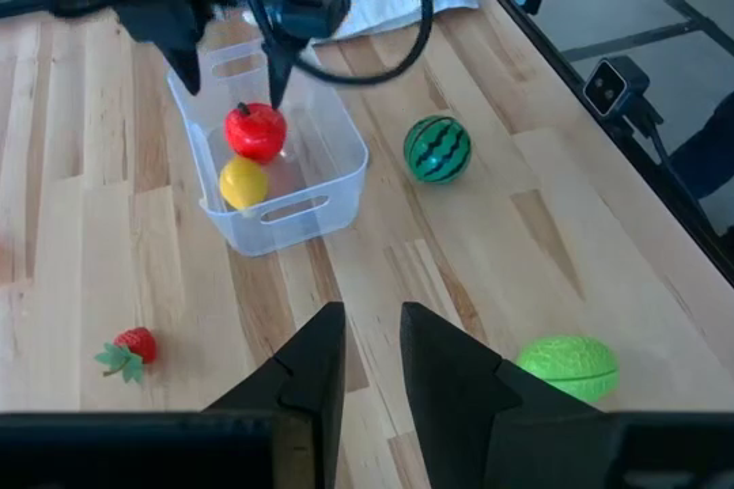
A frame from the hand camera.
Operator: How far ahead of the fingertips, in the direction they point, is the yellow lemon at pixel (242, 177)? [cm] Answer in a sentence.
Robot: The approach-axis offset between the TCP and the yellow lemon at pixel (242, 177) is 28.9 cm.
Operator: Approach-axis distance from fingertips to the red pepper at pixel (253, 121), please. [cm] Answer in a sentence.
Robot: The gripper's remaining advance to be level with the red pepper at pixel (253, 121) is 32.5 cm.
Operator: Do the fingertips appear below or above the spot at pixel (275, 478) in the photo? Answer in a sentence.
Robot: In the photo, the fingertips are above the spot at pixel (275, 478).
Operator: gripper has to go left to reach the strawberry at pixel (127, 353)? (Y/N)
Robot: Y
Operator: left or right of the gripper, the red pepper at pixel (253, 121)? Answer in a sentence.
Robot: To reach the red pepper at pixel (253, 121), the hand has to go left.
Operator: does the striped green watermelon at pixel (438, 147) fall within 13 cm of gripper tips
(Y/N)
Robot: N
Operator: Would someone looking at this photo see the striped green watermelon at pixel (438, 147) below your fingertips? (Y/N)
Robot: N.
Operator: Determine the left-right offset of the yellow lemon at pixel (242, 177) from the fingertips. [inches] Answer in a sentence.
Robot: The lateral shift required before the jaws line up with the yellow lemon at pixel (242, 177) is 3.8 in to the left.
